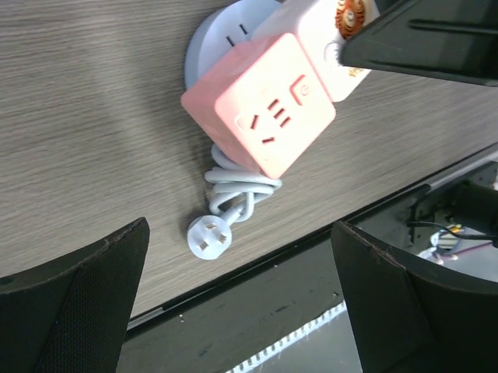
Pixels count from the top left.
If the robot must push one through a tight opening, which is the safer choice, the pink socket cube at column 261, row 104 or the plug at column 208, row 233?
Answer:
the plug
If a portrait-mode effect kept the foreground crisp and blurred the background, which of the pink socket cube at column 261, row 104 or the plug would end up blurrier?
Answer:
the plug
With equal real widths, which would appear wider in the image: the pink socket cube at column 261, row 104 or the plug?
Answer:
the pink socket cube
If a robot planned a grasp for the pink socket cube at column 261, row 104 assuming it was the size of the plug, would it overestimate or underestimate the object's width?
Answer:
underestimate
